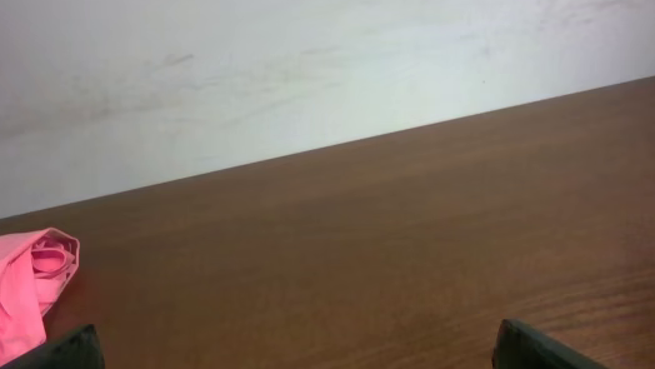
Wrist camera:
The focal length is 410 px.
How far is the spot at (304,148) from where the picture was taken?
0.635m
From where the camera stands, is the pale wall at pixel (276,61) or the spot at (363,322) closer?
the spot at (363,322)
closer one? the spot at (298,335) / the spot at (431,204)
the spot at (298,335)
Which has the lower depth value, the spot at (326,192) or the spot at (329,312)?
the spot at (329,312)
